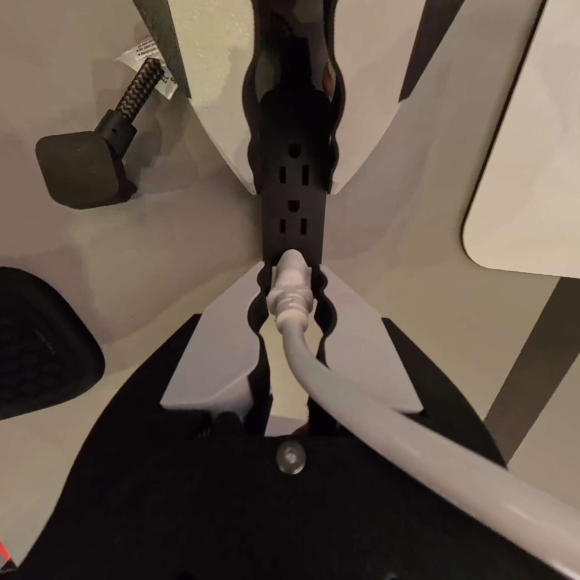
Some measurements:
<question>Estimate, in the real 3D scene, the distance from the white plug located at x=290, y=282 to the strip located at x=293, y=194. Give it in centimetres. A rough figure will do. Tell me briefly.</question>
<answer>5cm</answer>
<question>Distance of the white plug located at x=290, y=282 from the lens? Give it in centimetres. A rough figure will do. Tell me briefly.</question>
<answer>12cm or so.</answer>
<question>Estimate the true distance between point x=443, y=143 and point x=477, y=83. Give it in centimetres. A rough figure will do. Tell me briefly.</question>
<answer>Roughly 3cm.</answer>
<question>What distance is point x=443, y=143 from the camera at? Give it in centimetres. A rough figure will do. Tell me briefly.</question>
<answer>About 15cm.</answer>
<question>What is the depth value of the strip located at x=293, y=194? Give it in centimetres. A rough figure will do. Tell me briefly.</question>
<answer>It's 14cm away.</answer>
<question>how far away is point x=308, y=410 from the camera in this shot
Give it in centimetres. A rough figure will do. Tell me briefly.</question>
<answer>22cm.</answer>
